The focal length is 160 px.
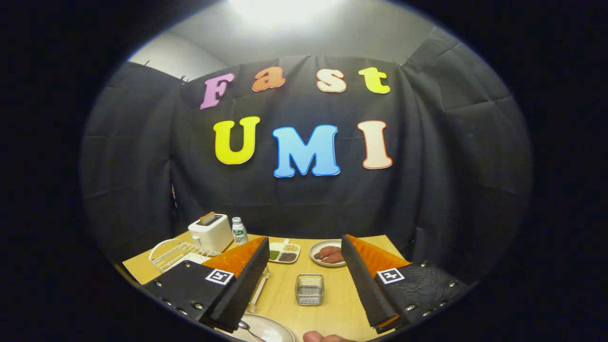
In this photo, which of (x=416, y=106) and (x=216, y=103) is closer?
(x=416, y=106)

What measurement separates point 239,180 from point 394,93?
1129mm

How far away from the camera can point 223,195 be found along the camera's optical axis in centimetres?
82.7

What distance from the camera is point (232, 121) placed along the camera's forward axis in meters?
0.796

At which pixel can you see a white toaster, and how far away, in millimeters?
(210, 232), 501 millimeters

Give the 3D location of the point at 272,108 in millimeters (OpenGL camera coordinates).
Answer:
(-201, 448, -785)

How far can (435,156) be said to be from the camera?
2.106 ft

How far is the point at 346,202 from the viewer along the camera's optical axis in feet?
2.612

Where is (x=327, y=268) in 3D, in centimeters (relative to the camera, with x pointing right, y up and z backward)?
(7.2, -39.8, -49.2)

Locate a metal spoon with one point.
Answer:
[247,327]

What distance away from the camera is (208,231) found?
491 millimetres

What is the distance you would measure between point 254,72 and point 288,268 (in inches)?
49.90

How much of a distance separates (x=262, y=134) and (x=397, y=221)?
0.958 m

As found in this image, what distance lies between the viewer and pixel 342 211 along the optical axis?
801mm

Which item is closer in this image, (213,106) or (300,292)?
(300,292)

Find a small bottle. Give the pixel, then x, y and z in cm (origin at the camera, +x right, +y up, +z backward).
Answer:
(239, 232), at (-28.3, -25.9, -56.0)

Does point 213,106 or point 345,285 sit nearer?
point 345,285

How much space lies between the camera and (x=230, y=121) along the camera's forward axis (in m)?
0.796

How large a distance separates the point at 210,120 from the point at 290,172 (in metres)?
0.673

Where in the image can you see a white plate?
(270, 328)

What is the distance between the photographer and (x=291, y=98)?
0.776m

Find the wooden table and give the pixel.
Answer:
(332, 304)

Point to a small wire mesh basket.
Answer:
(309, 289)
